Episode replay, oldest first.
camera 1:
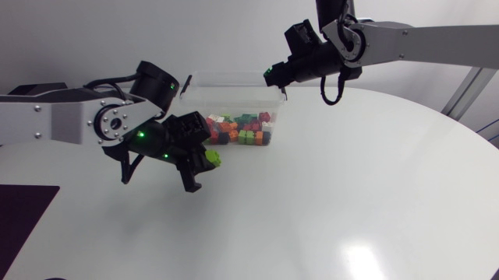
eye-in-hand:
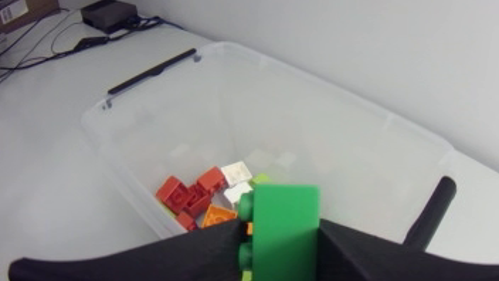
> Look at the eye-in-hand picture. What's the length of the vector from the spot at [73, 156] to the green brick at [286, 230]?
roughly 50.4 cm
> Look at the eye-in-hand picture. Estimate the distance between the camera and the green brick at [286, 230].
roughly 9.1 cm
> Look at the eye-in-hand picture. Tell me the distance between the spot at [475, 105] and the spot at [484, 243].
roughly 21.0 cm
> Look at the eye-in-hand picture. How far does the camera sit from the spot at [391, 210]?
roughly 27.3 cm
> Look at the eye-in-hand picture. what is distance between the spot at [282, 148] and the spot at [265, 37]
roughly 38.1 cm
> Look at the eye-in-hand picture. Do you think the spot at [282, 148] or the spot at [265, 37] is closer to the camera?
the spot at [282, 148]
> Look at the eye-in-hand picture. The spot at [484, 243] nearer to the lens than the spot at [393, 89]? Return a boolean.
true
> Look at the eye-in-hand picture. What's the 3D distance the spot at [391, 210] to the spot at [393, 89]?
roughly 29.8 cm
